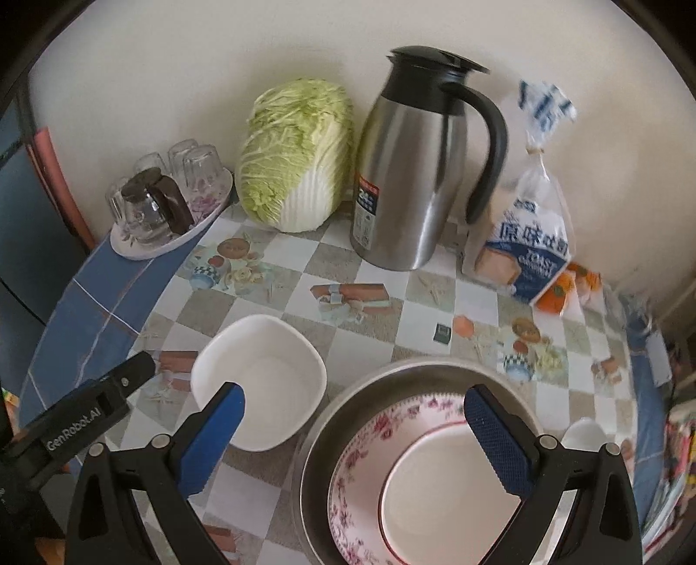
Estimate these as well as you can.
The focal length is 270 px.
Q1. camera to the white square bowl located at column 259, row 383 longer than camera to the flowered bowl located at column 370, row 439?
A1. yes

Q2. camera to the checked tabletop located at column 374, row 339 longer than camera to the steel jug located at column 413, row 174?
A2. yes

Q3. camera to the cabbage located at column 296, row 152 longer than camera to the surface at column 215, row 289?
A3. no

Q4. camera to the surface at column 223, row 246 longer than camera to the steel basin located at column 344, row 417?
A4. yes

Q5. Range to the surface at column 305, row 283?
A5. 33.3 centimeters

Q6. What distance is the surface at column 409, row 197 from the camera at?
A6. 26.7 centimeters

